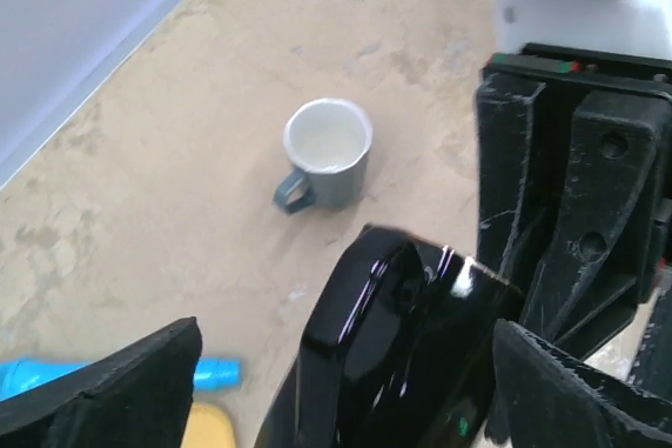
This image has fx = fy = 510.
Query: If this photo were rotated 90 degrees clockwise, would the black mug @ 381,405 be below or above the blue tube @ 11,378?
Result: below
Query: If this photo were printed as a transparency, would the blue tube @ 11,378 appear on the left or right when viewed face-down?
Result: right
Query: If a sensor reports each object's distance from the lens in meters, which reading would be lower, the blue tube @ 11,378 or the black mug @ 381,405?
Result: the black mug
